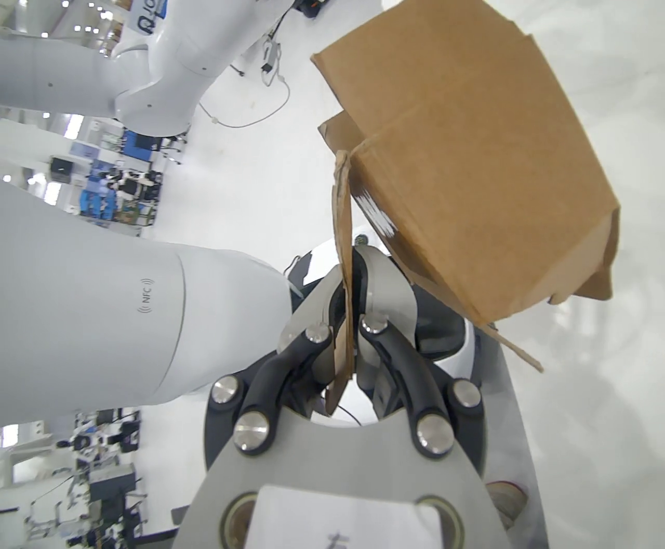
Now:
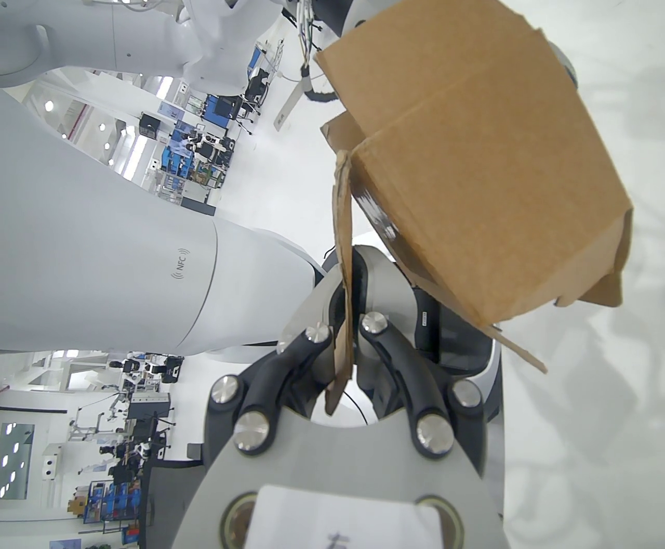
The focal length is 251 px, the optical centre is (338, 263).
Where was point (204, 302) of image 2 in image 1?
[179, 334]
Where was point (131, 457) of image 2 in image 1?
[104, 543]
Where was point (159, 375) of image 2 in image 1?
[116, 446]
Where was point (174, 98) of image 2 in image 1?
[86, 137]
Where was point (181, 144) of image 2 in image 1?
[100, 184]
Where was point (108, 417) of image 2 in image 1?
[67, 505]
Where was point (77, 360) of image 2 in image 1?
[17, 448]
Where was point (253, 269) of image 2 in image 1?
[226, 290]
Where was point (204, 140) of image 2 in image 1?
[127, 176]
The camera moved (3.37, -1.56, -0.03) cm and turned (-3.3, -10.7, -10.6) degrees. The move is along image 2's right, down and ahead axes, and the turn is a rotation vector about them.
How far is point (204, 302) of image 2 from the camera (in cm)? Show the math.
In image 1: (179, 334)
Lens distortion: too large to triangulate
Depth by eye ≈ 31.8 cm
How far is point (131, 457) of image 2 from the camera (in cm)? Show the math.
In image 1: (104, 543)
Lens distortion: too large to triangulate
Depth by eye ≈ 404.6 cm
